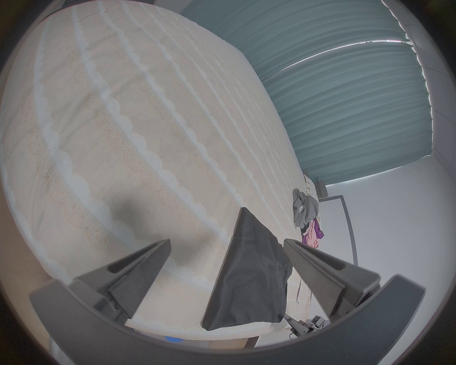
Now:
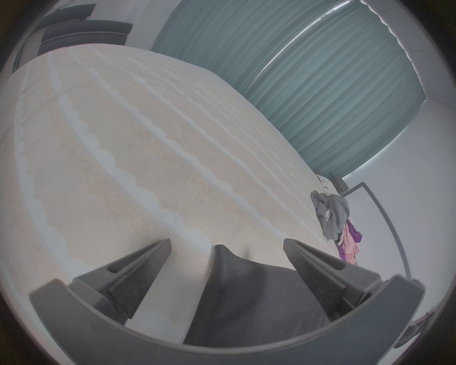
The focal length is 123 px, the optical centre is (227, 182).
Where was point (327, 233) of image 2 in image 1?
[297, 221]
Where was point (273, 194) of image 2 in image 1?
[270, 183]
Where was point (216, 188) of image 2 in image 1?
[246, 175]
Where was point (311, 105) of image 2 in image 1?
[320, 113]
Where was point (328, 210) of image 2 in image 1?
[302, 206]
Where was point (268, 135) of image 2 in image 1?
[275, 134]
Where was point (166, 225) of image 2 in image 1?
[230, 190]
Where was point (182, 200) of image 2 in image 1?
[235, 179]
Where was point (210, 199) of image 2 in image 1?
[244, 180]
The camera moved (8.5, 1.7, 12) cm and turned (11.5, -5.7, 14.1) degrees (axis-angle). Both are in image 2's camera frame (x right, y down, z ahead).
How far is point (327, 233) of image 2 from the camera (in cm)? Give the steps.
Same point in image 1: (297, 221)
Lens distortion: too large to triangulate
Depth ≈ 33.6 cm
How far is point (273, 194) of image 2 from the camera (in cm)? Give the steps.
Same point in image 1: (270, 183)
Lens distortion: small
Without the rotation = (270, 183) rotated by (-11.5, 5.7, -14.1) degrees = (287, 196)
Parallax in x = 287 - 273 = 14 px
Pixels from centre = 287 - 227 = 60 px
Depth = (focal length * move right - pixels from centre * move ahead) / parallax = (123 * 8.5 - 60 * 12) / 14 = (1045.5 - 720) / 14 = 325.5 / 14 = 23.2 cm
